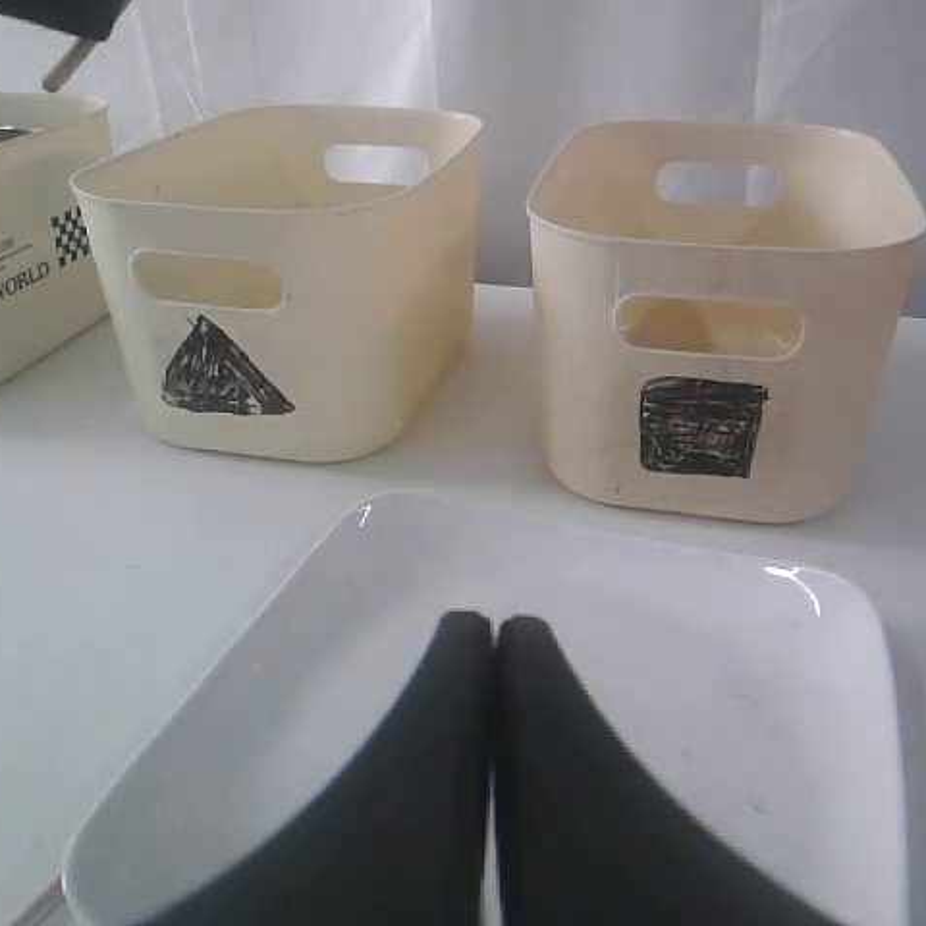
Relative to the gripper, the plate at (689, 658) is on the right.
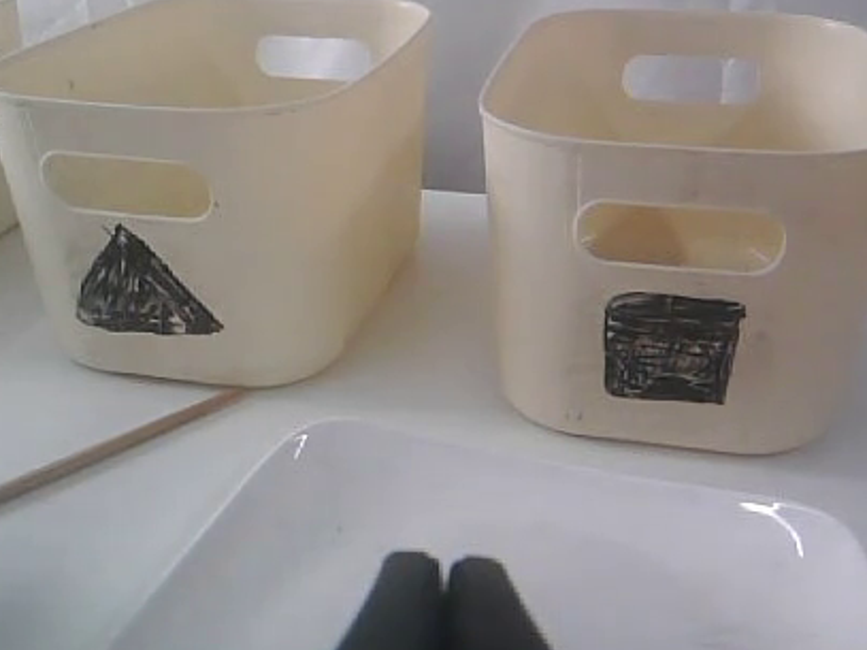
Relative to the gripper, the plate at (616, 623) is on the right.
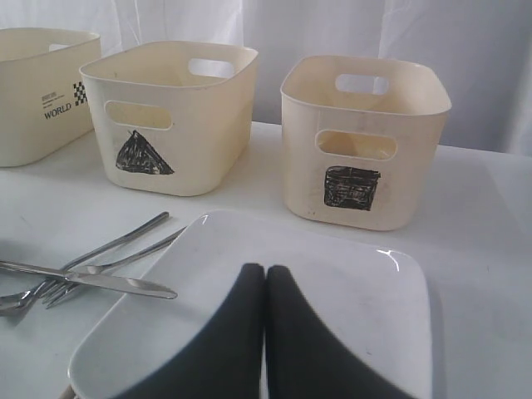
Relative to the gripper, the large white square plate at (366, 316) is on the right.
